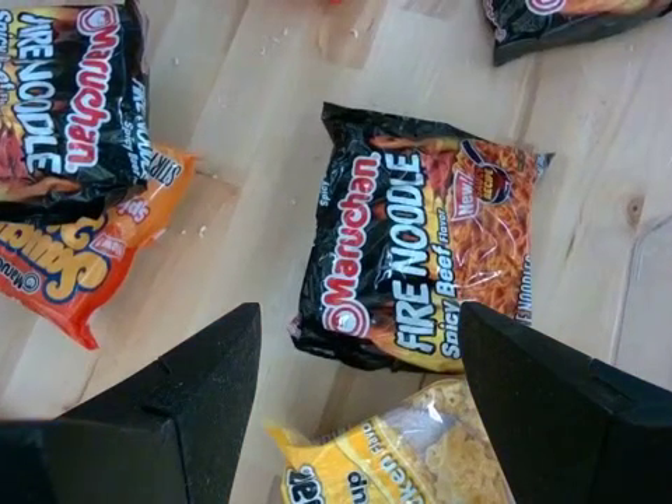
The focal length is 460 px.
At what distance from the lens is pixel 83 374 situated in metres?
0.254

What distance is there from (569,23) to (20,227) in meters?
0.319

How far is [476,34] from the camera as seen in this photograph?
0.282m

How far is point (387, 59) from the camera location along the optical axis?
283 mm

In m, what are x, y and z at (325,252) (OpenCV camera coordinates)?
(-0.005, 0.000, 0.233)

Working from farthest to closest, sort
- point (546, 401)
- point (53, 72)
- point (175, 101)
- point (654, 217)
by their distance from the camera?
point (175, 101)
point (654, 217)
point (53, 72)
point (546, 401)

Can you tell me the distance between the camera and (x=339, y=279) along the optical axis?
22.8 centimetres

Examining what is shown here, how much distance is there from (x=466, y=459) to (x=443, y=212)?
0.115 meters

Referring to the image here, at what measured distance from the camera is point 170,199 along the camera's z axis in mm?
246

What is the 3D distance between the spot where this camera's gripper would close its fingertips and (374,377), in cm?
14.5

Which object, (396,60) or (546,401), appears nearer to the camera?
(546,401)

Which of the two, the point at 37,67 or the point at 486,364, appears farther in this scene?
the point at 37,67

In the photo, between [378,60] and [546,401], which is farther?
[378,60]

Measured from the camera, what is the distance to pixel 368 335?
0.223m

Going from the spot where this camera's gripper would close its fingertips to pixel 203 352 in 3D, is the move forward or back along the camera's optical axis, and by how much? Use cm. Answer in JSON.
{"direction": "back", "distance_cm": 3.0}

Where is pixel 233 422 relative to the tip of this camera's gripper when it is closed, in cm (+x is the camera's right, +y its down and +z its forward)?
(-2.7, 1.3, -2.5)

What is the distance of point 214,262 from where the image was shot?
263 millimetres

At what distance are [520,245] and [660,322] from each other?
96mm

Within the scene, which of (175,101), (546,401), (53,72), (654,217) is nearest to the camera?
(546,401)

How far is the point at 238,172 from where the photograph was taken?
273mm

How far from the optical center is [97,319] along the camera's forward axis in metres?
0.260

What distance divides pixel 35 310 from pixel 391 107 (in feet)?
0.741

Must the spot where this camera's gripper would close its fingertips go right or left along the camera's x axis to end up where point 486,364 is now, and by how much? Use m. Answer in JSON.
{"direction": "right", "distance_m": 0.022}

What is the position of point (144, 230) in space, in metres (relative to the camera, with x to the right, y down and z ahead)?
(-0.101, -0.011, 0.240)

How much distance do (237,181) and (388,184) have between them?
9.4 cm

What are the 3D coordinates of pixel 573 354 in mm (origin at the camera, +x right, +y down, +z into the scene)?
(40, 17, 78)

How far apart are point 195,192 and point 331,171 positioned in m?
0.086
